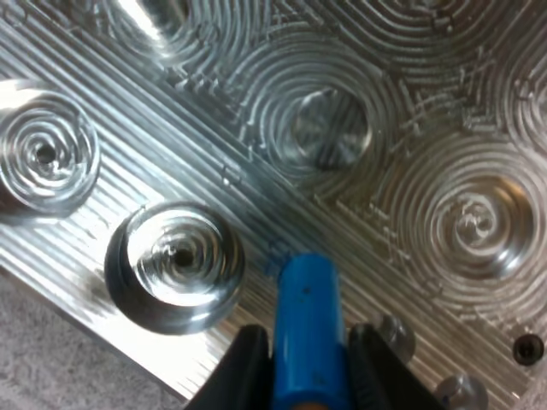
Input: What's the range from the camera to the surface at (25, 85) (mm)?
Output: 141 mm
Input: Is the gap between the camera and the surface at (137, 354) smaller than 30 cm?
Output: yes
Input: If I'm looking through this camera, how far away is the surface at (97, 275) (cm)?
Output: 15.1 cm
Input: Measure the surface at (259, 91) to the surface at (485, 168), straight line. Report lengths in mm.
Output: 71 mm
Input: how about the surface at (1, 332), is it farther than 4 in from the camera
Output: yes
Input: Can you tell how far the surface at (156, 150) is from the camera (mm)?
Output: 147 mm
